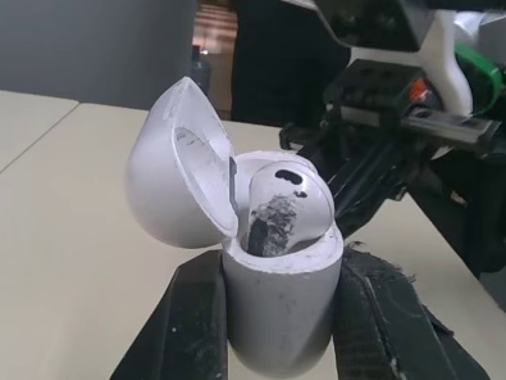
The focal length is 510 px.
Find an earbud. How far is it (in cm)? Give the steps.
Position in the image: (290, 197)
Endpoints: (250, 209), (333, 209)
Apparent span = 333 - 250 = 83 px
True span: about 1.4 cm
Depth = focal length * true span / apparent span = 510 * 1.4 / 83 = 8.6 cm
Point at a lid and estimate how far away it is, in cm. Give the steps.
Position in the image: (181, 164)
Endpoints: (127, 165), (232, 160)
Apparent span = sqrt((232 - 127)^2 + (165 - 160)^2) = 105 px
True span: about 1.8 cm
Depth = focal length * true span / apparent span = 510 * 1.8 / 105 = 8.7 cm
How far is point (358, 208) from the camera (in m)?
0.205
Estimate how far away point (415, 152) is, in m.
0.214
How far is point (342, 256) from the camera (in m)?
0.085
